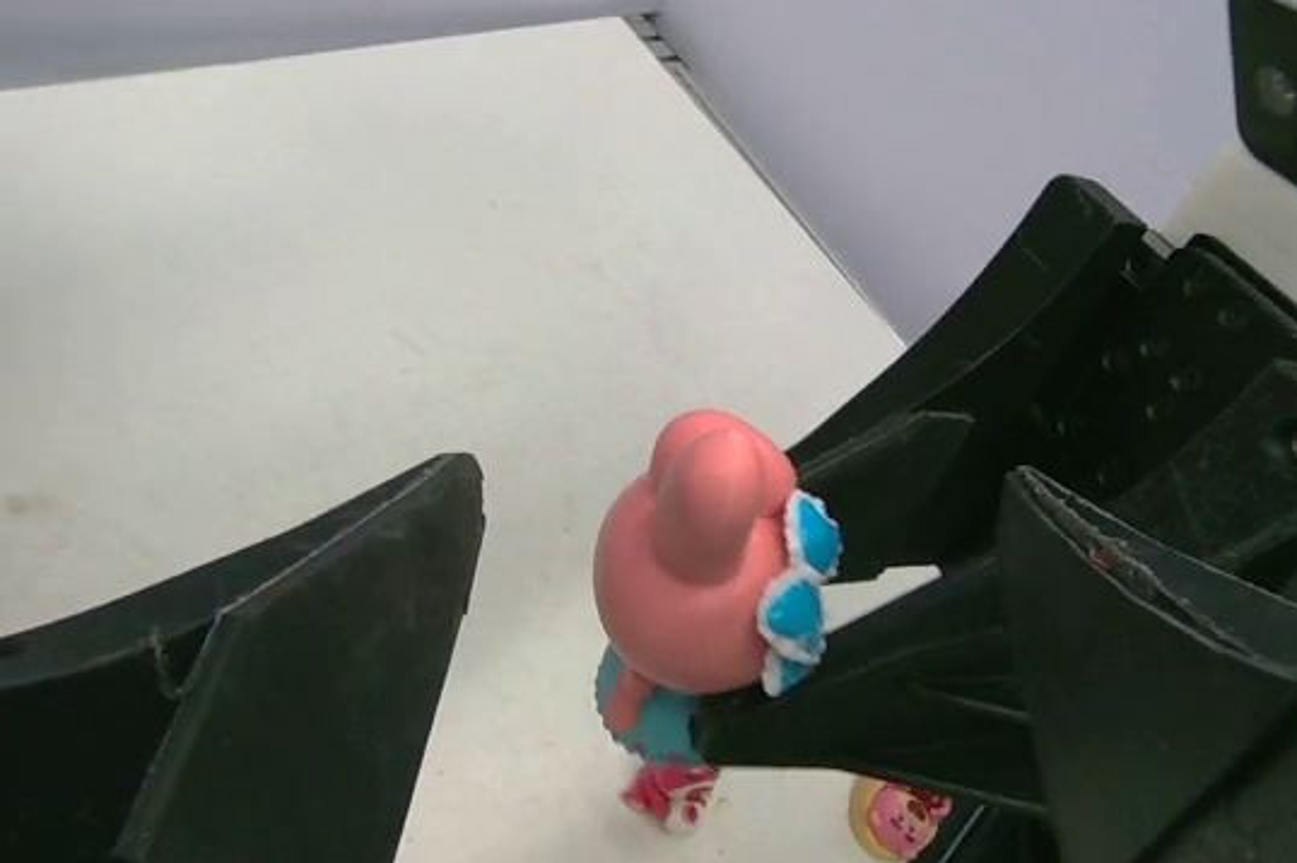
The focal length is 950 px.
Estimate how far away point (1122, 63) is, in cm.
71.6
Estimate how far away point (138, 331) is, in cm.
52.3
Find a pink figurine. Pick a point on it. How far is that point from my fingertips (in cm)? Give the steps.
Where the fingertips would meet: pixel (734, 484), depth ≈ 14.9 cm
Pink figurine: pixel (714, 558), depth ≈ 15.0 cm
Ahead = object depth - fingertip depth = 15.0 - 14.9 = 0.1 cm
Right of the fingertips ≈ -0.3 cm
Down from the fingertips ≈ 1.2 cm
Total distance = √(ahead² + right² + down²) = √(0.1² + (-0.3)² + 1.2²) = 1.2 cm
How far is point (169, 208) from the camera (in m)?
0.57
